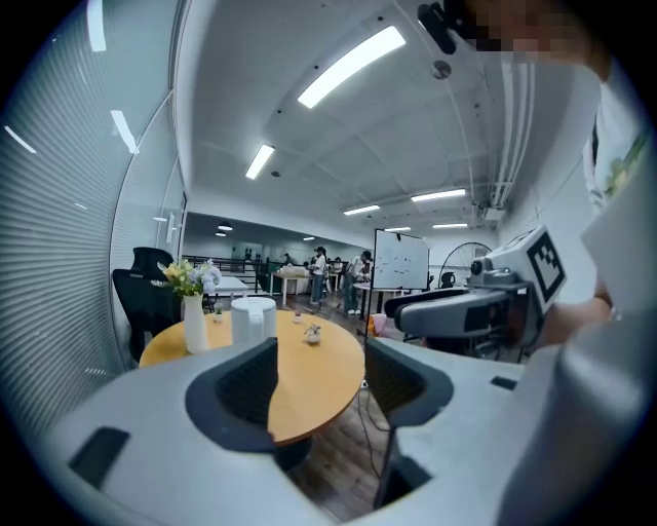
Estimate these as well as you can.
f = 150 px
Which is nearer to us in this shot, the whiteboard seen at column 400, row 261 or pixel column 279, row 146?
whiteboard seen at column 400, row 261

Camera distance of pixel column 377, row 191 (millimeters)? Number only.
4177

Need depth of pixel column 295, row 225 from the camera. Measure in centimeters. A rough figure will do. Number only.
445

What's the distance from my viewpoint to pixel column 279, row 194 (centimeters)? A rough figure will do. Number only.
405

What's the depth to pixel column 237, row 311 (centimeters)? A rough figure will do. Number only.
36

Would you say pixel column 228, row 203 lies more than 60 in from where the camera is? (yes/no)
yes

